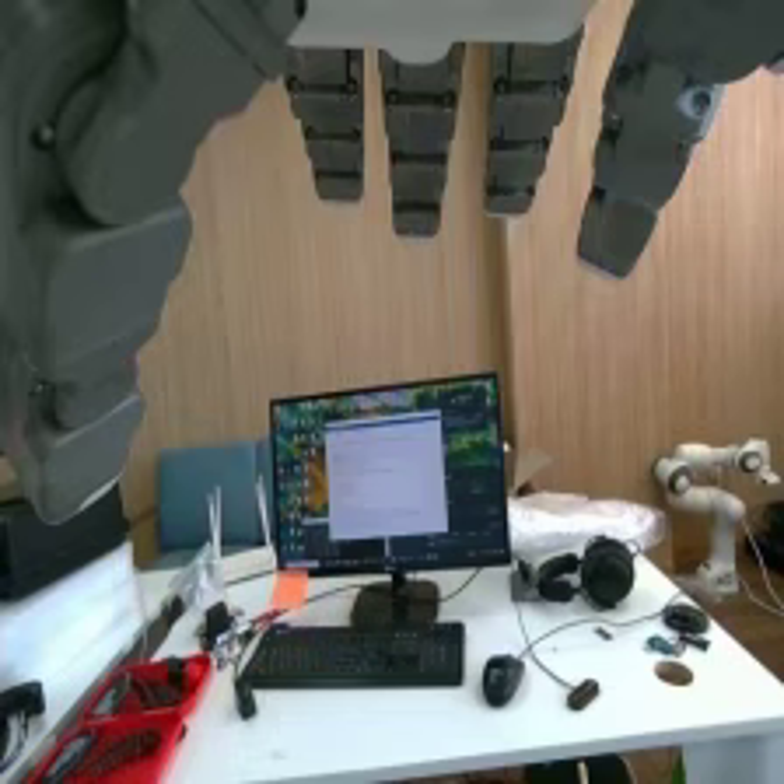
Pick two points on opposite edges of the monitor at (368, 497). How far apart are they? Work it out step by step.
Real size ≈ 53.8 cm
Endpoints: (273, 507), (503, 484)
Size in the image = √((503 - 273)² + (507 - 484)²) = 231 px
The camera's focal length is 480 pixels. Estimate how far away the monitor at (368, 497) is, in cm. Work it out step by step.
Depth = focal length · real size / size in the image = 480 · 53.8 / 231 = 111.8 cm
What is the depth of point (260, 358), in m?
2.870
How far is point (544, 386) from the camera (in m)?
2.635
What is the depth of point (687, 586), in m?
2.548
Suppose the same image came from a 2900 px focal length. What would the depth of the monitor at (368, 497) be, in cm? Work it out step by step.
Depth = focal length · real size / size in the image = 2900 · 53.8 / 231 = 675.4 cm
